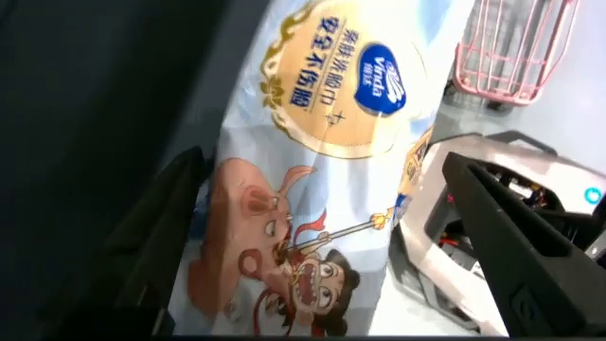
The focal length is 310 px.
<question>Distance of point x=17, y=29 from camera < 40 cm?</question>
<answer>Yes.</answer>
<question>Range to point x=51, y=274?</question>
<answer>About 20.9 cm.</answer>
